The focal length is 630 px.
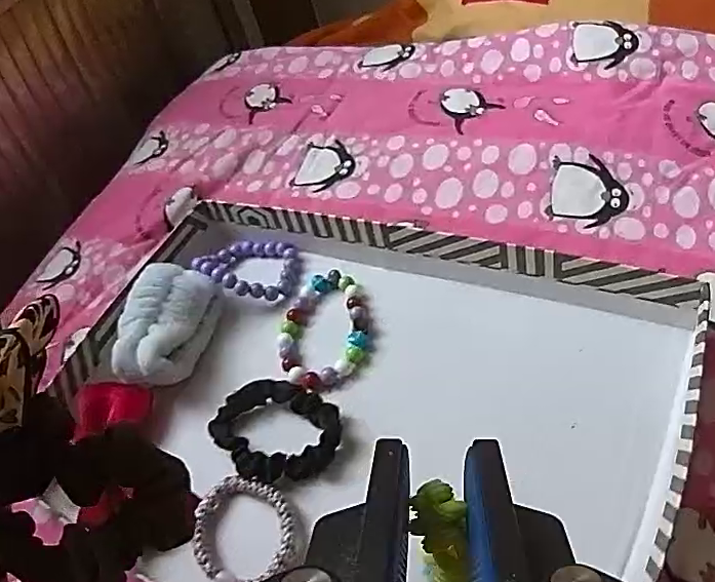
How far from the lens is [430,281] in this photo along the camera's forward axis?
366 millimetres

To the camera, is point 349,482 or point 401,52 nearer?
point 349,482

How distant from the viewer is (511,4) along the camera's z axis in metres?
0.482

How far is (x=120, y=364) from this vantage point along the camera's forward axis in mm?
345

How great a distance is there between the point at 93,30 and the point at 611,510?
26.87 inches

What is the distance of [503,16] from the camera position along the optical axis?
0.486 meters

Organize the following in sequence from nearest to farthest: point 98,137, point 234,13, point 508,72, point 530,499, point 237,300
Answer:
point 530,499 → point 237,300 → point 508,72 → point 98,137 → point 234,13

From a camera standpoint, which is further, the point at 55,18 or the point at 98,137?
the point at 98,137

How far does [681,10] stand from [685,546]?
397mm

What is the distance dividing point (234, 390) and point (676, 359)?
0.238 m

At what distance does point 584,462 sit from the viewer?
0.267 meters

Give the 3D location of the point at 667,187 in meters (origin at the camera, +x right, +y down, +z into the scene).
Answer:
(0.190, -0.065, 0.355)

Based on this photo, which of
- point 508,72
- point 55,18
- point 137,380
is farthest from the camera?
point 55,18

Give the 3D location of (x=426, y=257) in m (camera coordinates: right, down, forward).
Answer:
(0.039, -0.019, 0.359)

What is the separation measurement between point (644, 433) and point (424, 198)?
0.707ft

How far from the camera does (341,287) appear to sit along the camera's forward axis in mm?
378

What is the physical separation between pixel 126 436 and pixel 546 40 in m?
0.411

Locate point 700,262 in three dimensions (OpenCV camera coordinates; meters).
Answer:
(0.194, -0.017, 0.322)

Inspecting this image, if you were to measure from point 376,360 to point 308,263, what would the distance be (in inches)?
3.78

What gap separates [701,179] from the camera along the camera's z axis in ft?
1.142

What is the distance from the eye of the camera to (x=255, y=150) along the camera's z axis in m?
0.501

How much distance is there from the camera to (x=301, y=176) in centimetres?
47.1

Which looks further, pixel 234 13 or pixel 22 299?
pixel 234 13
